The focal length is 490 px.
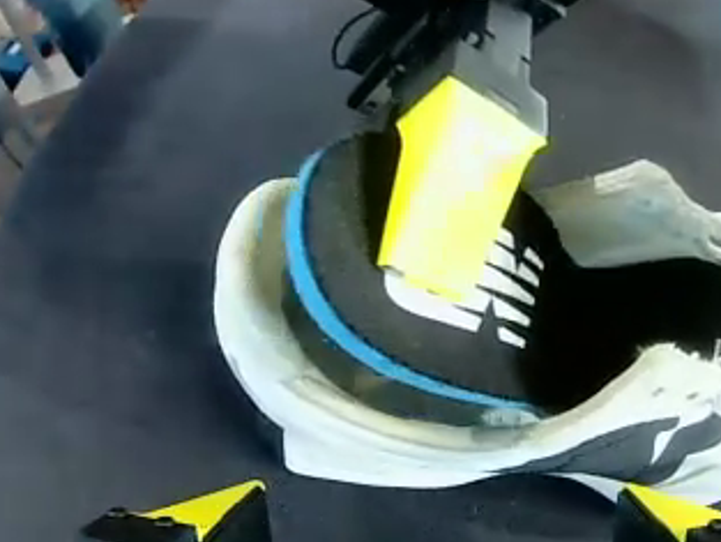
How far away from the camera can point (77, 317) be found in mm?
242

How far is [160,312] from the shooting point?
0.237m

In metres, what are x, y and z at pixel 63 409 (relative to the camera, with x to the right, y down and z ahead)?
(-0.163, 0.068, 0.217)

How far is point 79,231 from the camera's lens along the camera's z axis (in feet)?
0.886

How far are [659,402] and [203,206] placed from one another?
0.245 m

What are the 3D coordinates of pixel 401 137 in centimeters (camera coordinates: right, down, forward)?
(0.8, -2.9, 10.4)

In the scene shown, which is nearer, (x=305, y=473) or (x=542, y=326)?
(x=542, y=326)

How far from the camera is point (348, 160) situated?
101mm

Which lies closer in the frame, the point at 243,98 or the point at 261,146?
the point at 261,146

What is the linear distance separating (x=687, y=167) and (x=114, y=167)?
377mm

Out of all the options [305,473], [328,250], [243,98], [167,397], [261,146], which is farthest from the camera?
[243,98]

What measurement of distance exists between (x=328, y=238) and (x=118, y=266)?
20.9cm

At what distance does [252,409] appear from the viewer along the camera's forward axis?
21.0 cm

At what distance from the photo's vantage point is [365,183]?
0.329ft

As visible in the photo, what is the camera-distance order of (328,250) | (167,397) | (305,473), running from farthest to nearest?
(167,397), (305,473), (328,250)

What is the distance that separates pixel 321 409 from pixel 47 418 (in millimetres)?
195

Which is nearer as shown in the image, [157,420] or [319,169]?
[319,169]

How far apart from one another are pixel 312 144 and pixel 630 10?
1.052 feet

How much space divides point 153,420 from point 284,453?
0.227ft

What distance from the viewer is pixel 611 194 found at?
0.120m

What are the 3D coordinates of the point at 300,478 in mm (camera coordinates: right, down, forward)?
(-28, 88, 194)

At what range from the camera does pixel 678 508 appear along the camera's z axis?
80 mm

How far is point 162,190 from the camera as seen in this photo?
277mm
